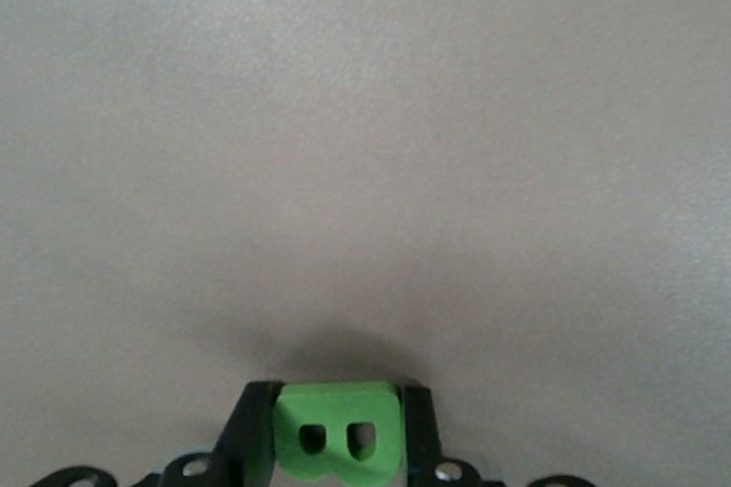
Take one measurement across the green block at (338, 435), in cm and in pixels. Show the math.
Real size ≈ 2.2 cm
Endpoints: (338, 384), (338, 478)
Size in pixels = 478 - 384 = 94 px
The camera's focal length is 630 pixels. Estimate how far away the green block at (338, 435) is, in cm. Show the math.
Distance = focal length × real size / size in pixels = 630 × 2.2 / 94 = 14.7 cm
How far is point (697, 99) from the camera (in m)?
0.15
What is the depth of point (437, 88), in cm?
15.0
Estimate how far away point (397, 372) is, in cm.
15.6
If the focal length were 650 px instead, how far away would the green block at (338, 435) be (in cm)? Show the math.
Distance = focal length × real size / size in pixels = 650 × 2.2 / 94 = 15.2 cm
